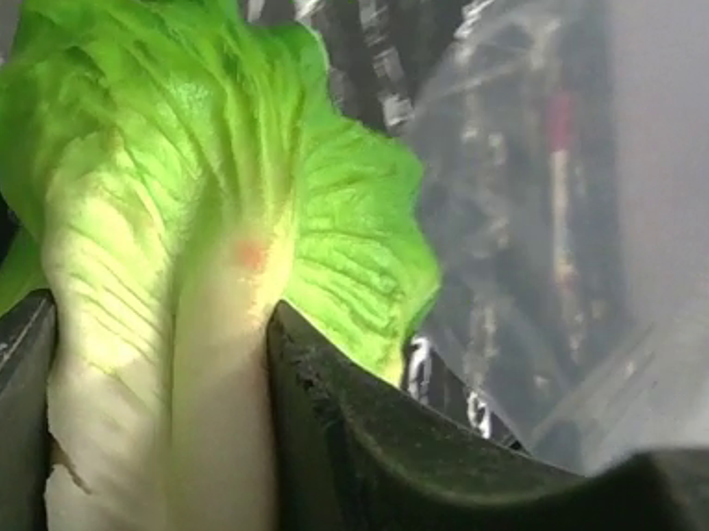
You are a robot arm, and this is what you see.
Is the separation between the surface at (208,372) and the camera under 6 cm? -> No
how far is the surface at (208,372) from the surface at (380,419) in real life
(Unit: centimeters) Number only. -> 4.6
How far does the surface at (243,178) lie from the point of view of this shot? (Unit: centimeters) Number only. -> 15.1
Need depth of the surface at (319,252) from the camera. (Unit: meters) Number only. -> 0.170
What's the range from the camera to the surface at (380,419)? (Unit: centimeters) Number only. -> 9.5
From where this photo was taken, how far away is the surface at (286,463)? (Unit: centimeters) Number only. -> 13.2
